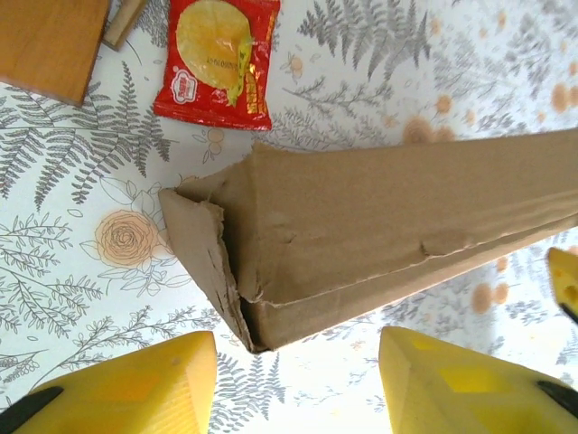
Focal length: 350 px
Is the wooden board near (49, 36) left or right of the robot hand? Left!
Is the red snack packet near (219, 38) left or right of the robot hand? Left!
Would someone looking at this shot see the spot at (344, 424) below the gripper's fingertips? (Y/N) Y.
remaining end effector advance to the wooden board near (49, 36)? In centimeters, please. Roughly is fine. 16 cm or so.
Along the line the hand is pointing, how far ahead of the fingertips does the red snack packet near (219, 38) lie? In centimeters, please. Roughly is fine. Approximately 21 cm.
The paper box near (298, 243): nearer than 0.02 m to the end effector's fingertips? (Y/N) N
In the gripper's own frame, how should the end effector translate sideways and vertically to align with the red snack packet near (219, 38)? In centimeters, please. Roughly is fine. The gripper should go 5 cm to the left and 8 cm up.
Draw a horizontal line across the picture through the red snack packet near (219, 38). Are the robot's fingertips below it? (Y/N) Y.
